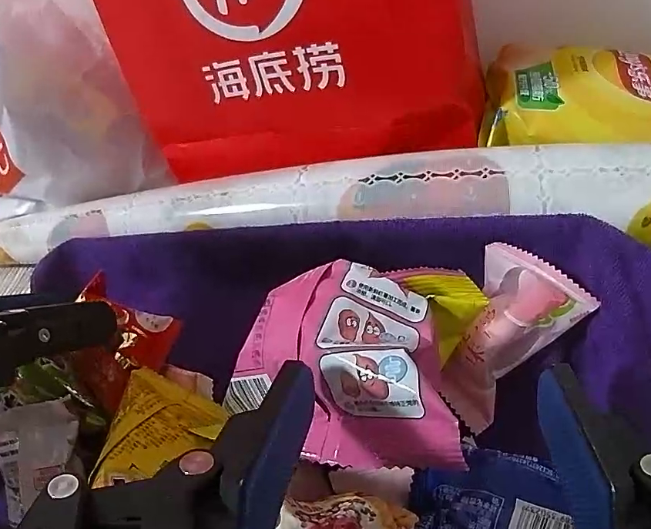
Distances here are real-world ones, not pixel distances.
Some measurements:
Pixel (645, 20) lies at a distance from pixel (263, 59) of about 278mm.
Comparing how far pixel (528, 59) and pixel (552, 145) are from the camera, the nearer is pixel (552, 145).
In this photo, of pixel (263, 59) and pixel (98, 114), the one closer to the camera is pixel (263, 59).
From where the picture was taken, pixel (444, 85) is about 229mm away.
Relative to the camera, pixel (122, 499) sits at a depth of 76mm.
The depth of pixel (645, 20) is 259mm.
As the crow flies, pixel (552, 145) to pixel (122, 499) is 231mm.
